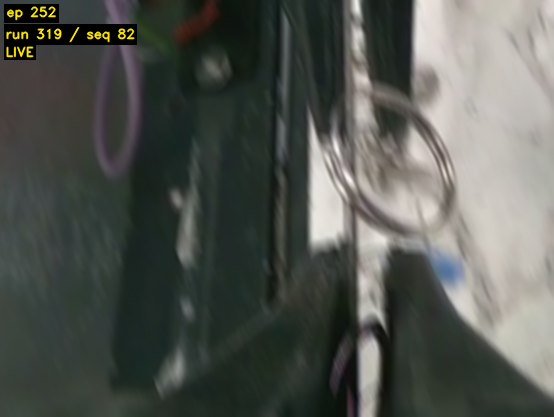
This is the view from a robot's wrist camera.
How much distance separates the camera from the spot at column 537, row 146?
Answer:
15.6 inches
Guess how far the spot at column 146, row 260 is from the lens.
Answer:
21.6 inches
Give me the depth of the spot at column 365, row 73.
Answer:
6.8 inches
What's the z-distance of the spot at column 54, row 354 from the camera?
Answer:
22.4 inches
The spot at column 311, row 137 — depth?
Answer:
19.5 inches
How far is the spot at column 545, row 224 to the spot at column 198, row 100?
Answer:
11.4 inches
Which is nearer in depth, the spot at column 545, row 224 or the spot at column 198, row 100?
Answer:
The spot at column 545, row 224
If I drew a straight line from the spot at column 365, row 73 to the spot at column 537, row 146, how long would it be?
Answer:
10.0 inches
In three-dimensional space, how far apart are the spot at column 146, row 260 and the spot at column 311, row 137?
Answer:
5.8 inches
